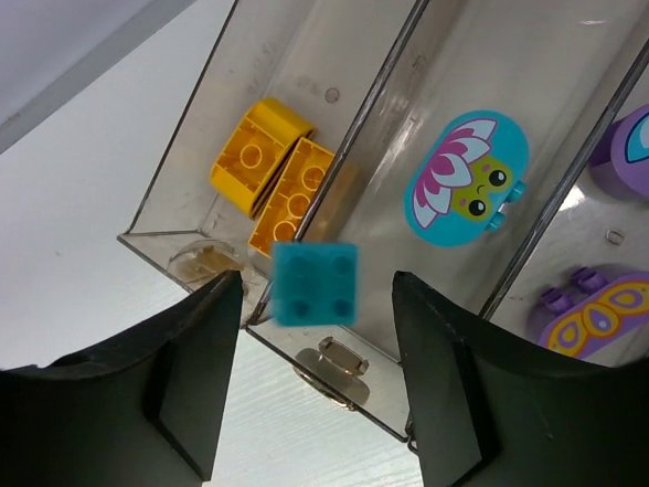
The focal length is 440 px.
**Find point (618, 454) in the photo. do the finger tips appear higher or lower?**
The finger tips are higher in the photo.

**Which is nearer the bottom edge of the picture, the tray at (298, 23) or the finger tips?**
The finger tips are closer to the bottom edge than the tray at (298, 23).

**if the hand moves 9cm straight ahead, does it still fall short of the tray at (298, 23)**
Yes

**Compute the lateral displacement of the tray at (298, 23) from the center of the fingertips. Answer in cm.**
It's 1.1cm to the left.

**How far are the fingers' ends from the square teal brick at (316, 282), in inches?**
About 0.3in from the square teal brick at (316, 282).

